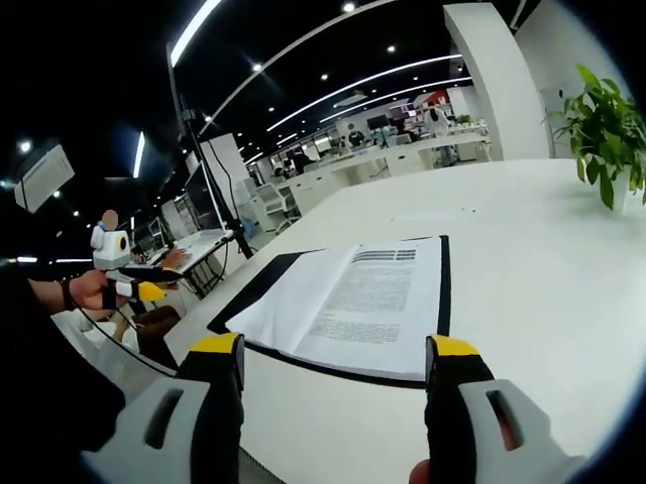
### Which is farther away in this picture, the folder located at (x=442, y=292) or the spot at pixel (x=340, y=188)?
the spot at pixel (x=340, y=188)

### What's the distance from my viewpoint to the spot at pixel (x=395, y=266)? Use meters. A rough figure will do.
Maybe 0.37 m.

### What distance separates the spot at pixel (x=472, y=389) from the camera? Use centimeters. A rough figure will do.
Depth: 7 cm.

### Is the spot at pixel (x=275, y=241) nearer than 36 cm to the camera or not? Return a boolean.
false

